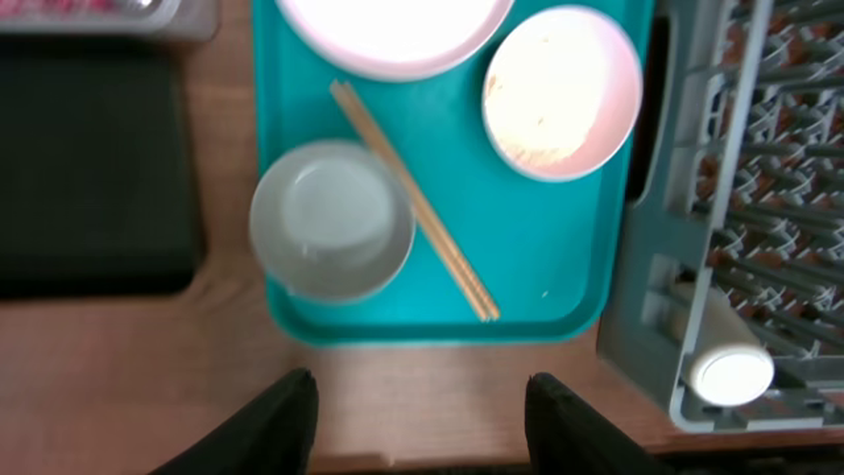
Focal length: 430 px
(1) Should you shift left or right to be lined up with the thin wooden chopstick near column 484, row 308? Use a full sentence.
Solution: With the gripper as reference, the thin wooden chopstick near column 484, row 308 sits to the right.
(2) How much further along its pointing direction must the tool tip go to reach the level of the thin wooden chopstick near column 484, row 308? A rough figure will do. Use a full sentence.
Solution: Depth-wise, along the approach, the thin wooden chopstick near column 484, row 308 lies in front of the fingers by 10 inches.
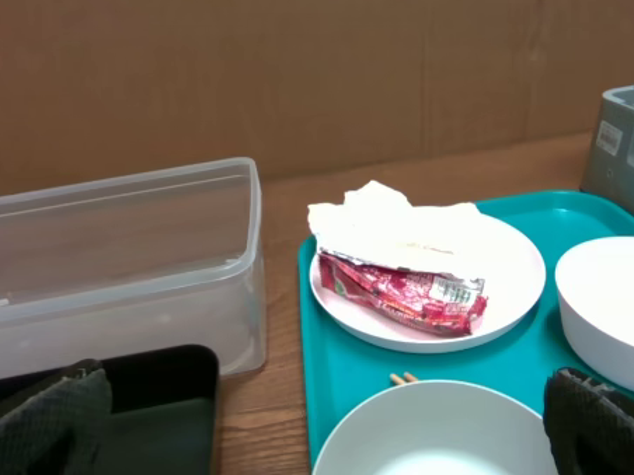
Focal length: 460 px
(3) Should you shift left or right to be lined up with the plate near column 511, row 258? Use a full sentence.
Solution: With the gripper as reference, the plate near column 511, row 258 sits to the right.
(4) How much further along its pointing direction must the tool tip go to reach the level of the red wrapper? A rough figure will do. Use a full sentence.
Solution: Depth-wise, along the approach, the red wrapper lies in front of the fingers by 8 inches.
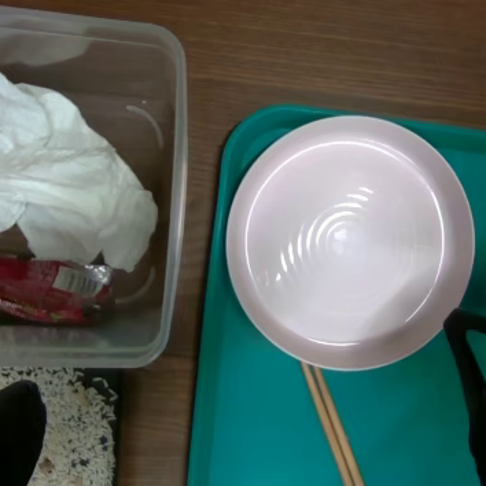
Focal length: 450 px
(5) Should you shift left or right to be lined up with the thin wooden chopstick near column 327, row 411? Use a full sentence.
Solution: With the gripper as reference, the thin wooden chopstick near column 327, row 411 sits to the right.
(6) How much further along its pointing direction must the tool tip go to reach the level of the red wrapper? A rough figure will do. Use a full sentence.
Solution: Depth-wise, along the approach, the red wrapper lies in front of the fingers by 8 inches.
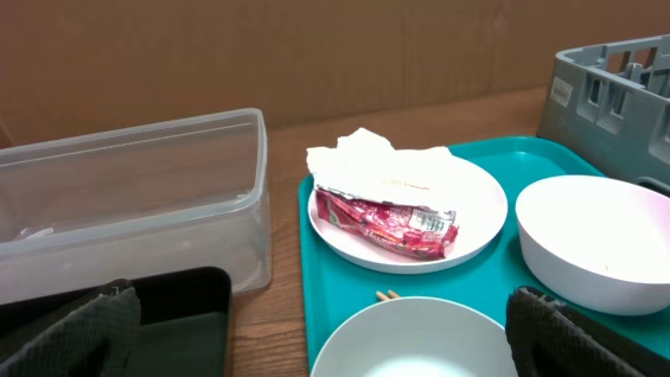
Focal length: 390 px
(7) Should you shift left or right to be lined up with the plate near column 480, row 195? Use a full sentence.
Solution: With the gripper as reference, the plate near column 480, row 195 sits to the right.
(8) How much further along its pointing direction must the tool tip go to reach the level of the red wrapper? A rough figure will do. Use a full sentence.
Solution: Depth-wise, along the approach, the red wrapper lies in front of the fingers by 8 inches.
